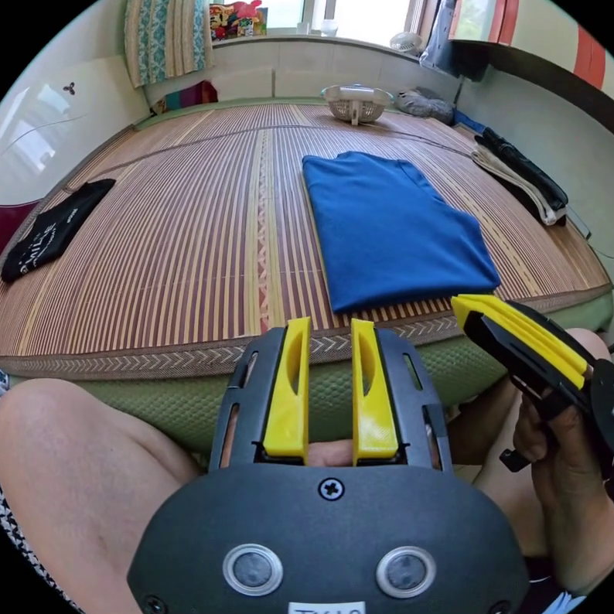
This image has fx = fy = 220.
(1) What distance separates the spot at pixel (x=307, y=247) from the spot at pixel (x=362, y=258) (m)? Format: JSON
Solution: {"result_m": 0.102}
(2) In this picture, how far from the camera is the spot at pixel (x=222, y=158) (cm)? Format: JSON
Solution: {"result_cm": 57.1}
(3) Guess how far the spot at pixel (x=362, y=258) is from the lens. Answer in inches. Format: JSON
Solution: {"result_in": 13.5}
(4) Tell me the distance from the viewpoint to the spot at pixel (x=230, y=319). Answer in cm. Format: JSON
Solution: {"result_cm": 30.7}
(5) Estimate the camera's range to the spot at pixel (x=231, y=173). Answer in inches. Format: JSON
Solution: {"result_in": 20.1}
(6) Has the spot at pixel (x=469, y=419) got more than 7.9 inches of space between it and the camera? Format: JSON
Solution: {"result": true}
